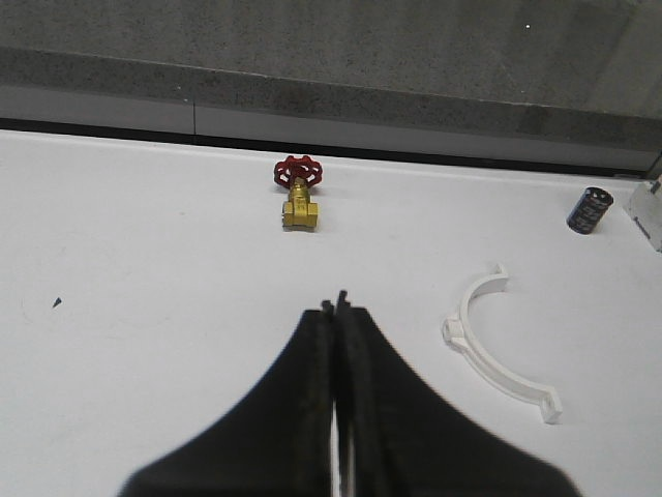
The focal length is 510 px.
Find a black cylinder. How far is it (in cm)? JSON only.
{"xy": [596, 201], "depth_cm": 55.4}
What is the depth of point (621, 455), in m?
0.384
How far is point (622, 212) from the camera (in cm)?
62.2
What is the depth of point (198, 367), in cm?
38.4
